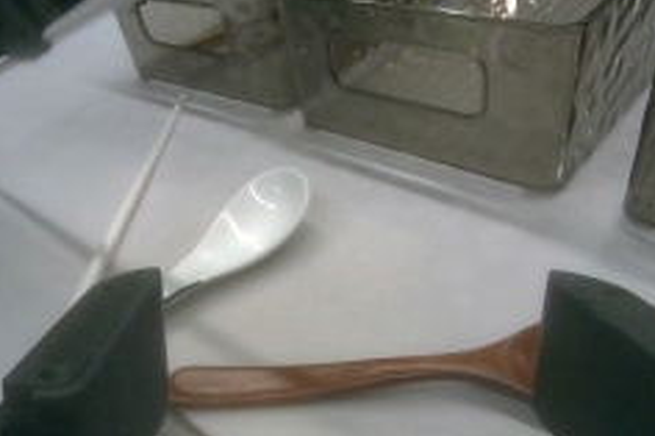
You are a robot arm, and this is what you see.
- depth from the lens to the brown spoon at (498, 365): 19.4 cm
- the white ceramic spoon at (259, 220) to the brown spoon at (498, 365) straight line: 12.5 cm
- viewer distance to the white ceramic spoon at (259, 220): 27.3 cm
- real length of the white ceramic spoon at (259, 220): 7.2 cm
